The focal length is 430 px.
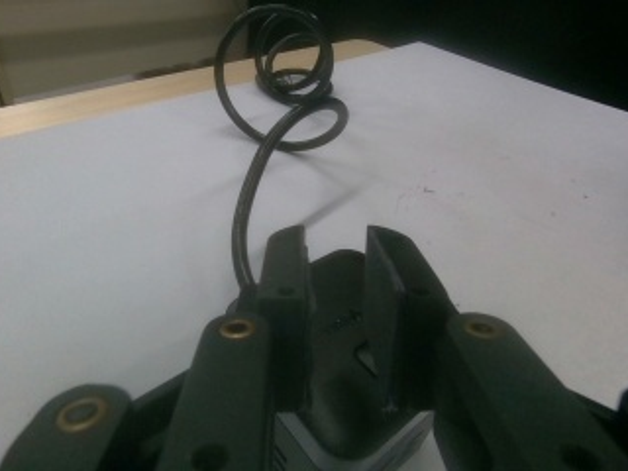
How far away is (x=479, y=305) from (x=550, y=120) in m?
0.301

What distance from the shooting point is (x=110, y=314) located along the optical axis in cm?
18.7

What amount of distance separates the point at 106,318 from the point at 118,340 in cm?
1.4

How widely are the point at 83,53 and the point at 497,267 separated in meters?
1.490

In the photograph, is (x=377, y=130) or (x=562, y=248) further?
(x=377, y=130)

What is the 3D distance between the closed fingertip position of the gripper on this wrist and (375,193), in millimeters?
187

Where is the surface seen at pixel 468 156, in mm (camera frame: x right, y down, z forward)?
(126, -65, 354)

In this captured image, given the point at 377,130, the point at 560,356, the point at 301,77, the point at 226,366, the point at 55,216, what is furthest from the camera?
the point at 301,77

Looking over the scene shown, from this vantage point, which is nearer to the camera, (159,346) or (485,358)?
(485,358)

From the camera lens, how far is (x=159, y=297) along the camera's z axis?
7.83 inches

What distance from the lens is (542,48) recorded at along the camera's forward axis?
2.184 feet

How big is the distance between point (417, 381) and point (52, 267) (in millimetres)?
194

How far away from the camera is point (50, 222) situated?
228mm

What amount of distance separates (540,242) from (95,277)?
26.1 centimetres

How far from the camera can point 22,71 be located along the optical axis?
121.5 cm

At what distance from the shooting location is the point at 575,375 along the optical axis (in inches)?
7.82

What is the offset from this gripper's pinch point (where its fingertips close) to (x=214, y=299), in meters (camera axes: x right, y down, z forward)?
(-0.053, 0.024, 0.090)

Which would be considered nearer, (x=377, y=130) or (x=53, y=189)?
(x=53, y=189)

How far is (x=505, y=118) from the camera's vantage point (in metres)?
0.425

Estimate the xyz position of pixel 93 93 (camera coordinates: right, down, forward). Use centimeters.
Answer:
(-21.2, -13.7, 39.6)

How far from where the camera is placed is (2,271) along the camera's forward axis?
0.648 feet

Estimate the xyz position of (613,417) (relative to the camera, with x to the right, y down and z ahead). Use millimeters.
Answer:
(43, 26, 64)

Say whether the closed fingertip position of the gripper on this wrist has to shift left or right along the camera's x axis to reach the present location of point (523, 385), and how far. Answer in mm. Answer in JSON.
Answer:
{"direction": "right", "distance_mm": 24}

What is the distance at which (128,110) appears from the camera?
0.340 meters

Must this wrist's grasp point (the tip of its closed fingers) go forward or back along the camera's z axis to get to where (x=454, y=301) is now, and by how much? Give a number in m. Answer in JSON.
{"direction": "forward", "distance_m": 0.111}

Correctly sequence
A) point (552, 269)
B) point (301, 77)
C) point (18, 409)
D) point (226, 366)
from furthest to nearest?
point (301, 77), point (552, 269), point (18, 409), point (226, 366)

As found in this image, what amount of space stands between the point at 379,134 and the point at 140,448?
0.336 meters
